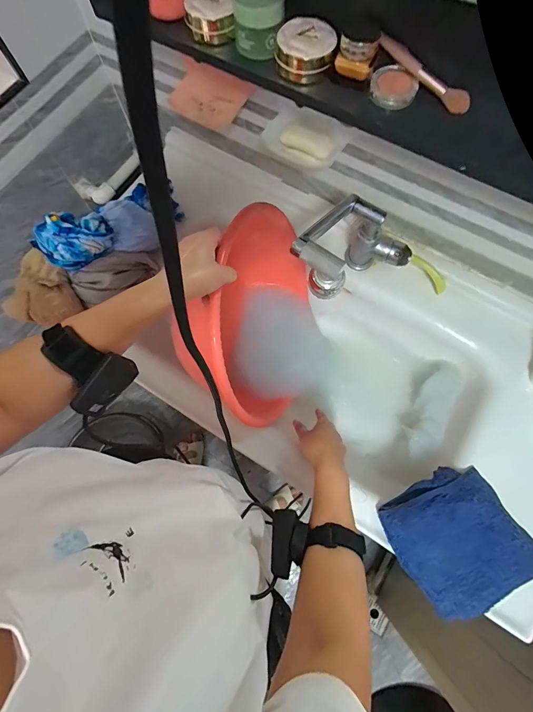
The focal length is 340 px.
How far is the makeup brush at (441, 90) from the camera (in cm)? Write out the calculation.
Edges: (382, 33), (465, 113)
Real size across the line of sight ≈ 13.7 cm
Size in the image = sqrt((465 - 382)^2 + (113 - 33)^2) = 115 px
Distance = focal length * real size / size in the image = 340 * 13.7 / 115 = 40.5 cm
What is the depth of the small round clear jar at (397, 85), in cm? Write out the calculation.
Edges: (369, 88), (419, 88)
Real size across the line of sight ≈ 6.1 cm
Size in the image = 419 - 369 = 50 px
Distance = focal length * real size / size in the image = 340 * 6.1 / 50 = 41.5 cm
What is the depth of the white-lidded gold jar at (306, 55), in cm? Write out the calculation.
Edges: (306, 17), (306, 85)
Real size across the line of sight ≈ 8.5 cm
Size in the image = 85 - 17 = 68 px
Distance = focal length * real size / size in the image = 340 * 8.5 / 68 = 42.5 cm
